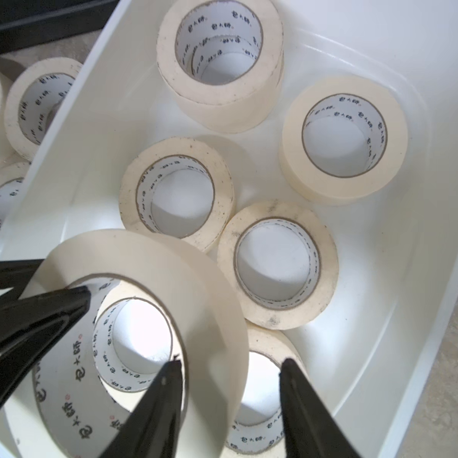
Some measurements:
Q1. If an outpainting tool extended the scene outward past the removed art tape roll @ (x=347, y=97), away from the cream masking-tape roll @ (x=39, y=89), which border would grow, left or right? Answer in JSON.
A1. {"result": "right"}

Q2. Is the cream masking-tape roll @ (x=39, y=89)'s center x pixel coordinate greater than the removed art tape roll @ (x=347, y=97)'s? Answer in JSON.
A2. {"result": "no"}

